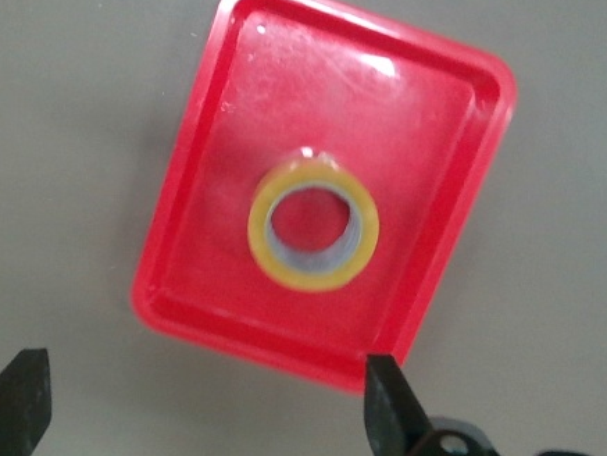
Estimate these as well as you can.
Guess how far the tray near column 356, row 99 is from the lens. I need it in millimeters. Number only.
485
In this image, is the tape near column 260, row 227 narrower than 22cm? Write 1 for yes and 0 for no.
1
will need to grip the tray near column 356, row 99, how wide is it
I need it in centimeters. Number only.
26.3
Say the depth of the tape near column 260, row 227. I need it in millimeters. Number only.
466
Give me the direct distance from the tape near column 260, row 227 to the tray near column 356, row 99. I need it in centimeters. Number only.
14.4
